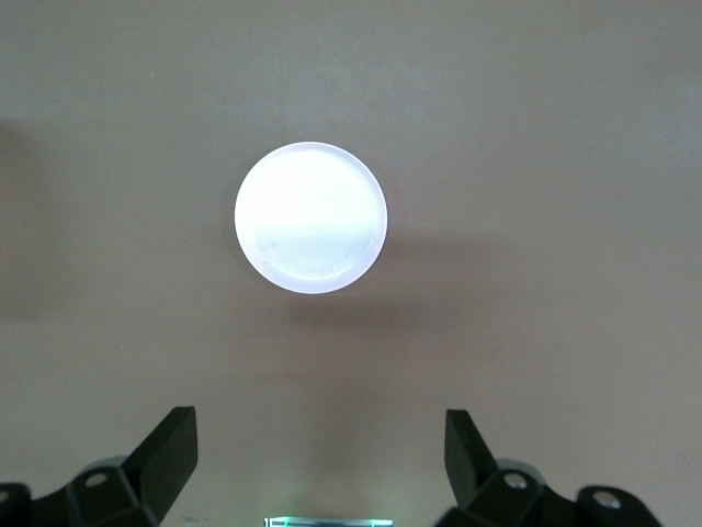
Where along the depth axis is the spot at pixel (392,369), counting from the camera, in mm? The camera is separated from the spot at pixel (392,369) by 582 mm.
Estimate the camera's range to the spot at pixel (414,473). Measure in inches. Looking through the camera, the spot at pixel (414,473) is about 24.5 in away.
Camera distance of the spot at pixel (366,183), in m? The z-distance from the camera to the spot at pixel (366,183) is 0.510 m.
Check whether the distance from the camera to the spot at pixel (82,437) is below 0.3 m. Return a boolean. False
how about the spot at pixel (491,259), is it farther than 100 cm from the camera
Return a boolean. False
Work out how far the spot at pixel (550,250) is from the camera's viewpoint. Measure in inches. Looking through the camera, the spot at pixel (550,250) is about 21.5 in away.
